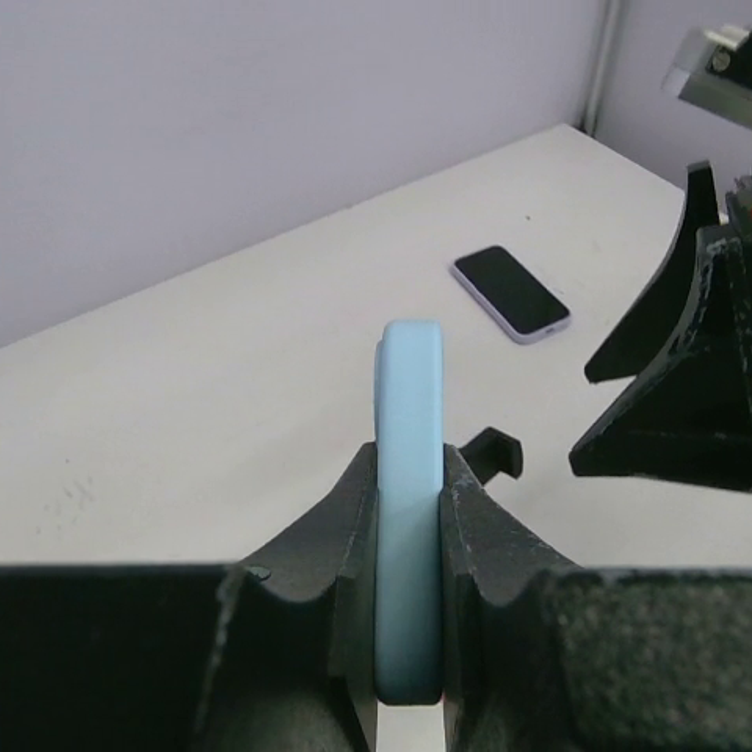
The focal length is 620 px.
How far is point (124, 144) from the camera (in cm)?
59.3
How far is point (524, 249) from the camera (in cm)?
75.9
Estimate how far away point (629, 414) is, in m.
0.25
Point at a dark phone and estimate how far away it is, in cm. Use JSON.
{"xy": [509, 292], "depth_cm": 69.7}
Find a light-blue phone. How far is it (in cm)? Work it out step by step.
Pixel: (412, 420)
Edges: (408, 321), (408, 702)
Apparent size = 702 - 321 = 381 px
Actual size: about 7.0 cm
Distance from the camera = focal length * actual size / apparent size = 620 * 7.0 / 381 = 11.4 cm
